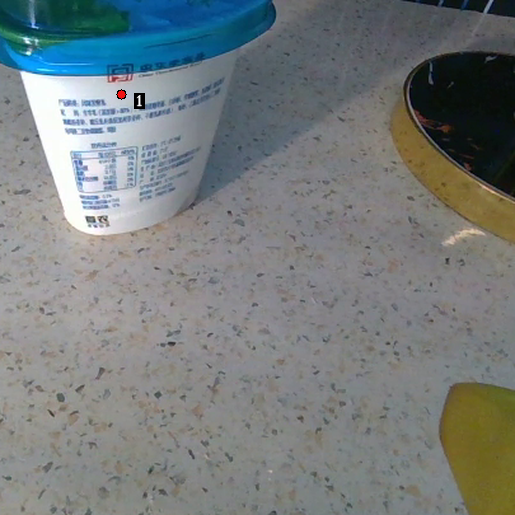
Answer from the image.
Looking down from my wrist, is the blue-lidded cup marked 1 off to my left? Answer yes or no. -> Yes
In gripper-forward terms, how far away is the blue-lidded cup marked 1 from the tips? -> 3.5 inches
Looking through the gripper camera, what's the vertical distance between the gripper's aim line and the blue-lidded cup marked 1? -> 1.6 inches up
